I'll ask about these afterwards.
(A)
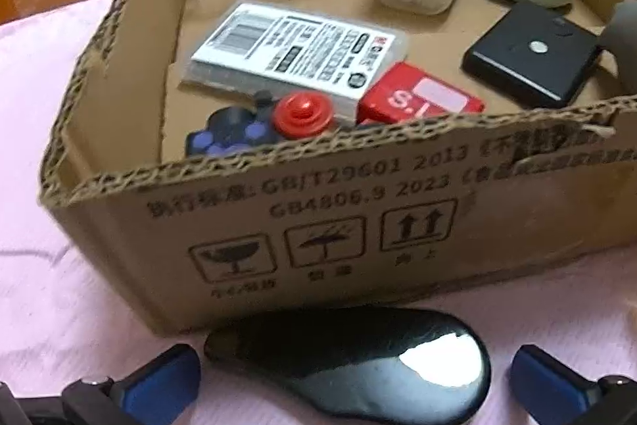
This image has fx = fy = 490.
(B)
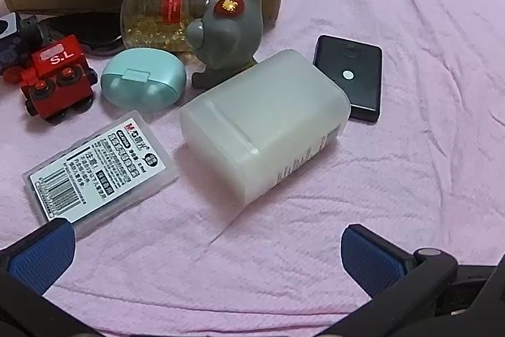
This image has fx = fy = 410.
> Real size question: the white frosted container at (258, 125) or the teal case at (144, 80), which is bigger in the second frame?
white frosted container
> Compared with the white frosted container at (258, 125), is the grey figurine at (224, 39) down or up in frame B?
up
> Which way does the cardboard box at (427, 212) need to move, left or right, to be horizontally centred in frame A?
left
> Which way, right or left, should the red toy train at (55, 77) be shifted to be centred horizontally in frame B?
right
